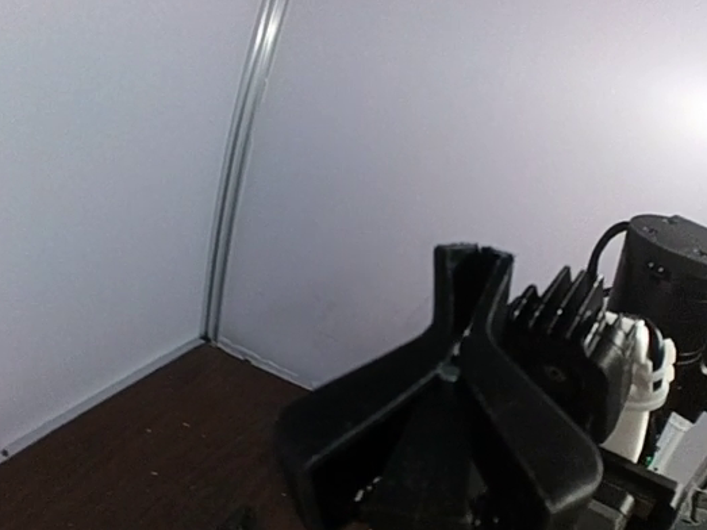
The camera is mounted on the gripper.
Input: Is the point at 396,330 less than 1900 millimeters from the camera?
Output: yes
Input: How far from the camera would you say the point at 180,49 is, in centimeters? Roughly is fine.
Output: Its depth is about 60 centimeters.
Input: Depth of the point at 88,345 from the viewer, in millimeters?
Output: Looks like 601 millimeters.
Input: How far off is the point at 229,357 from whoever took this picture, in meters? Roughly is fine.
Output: The camera is 0.82 meters from the point at 229,357.
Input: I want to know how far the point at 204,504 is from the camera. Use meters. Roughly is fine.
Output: It's 0.48 meters away.
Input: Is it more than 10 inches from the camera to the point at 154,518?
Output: yes
